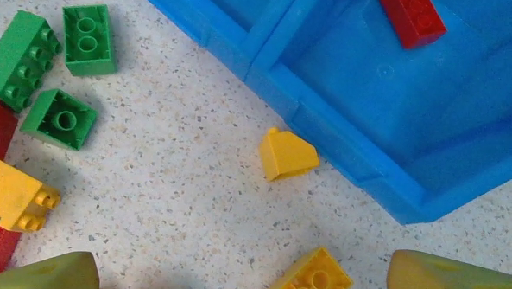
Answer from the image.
Swinging the camera right or left would put the green brick seen at (12, 72) closer to the centre of view. Which is it?
a. right
b. left
b
Coming at the square green lego seen at (89, 35) from the same side as the green brick seen at (12, 72): is that the right or left in the camera image?
a. left
b. right
a
